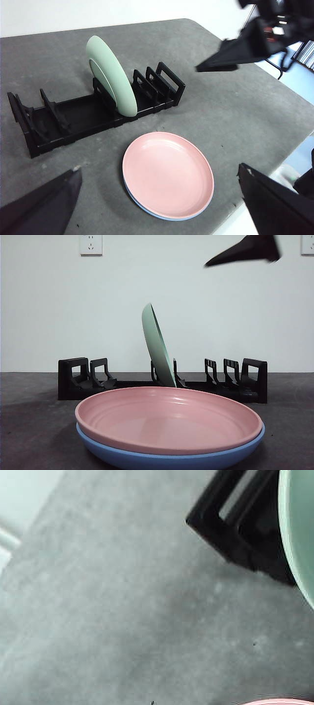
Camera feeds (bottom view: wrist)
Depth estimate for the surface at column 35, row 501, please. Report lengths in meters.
approx. 1.540 m
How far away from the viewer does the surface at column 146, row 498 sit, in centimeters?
approx. 62.9 cm
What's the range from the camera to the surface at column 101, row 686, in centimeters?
approx. 51.3 cm
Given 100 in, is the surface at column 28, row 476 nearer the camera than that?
yes
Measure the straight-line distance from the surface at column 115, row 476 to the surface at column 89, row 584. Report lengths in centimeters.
approx. 19.1 cm
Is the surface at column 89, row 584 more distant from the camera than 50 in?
no
